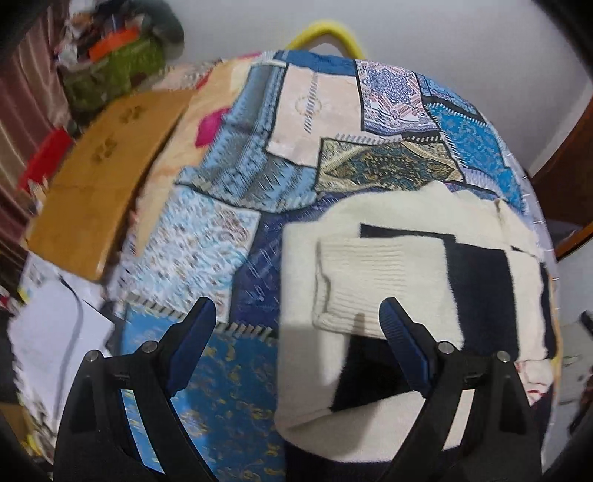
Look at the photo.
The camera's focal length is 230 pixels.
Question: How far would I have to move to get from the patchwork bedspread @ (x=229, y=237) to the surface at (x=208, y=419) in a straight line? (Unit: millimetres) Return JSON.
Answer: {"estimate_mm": 189}

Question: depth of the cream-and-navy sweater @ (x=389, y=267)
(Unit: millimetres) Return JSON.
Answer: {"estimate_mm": 168}

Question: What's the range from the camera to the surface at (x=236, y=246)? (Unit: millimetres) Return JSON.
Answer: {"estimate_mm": 236}

